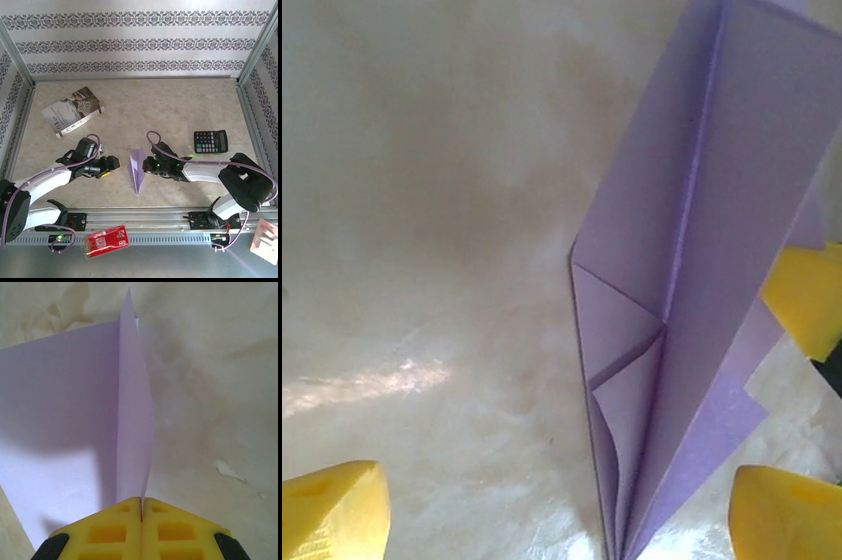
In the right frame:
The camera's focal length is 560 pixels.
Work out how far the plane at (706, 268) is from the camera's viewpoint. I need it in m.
0.17 m
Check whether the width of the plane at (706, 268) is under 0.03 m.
No
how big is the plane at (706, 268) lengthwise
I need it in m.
0.18 m
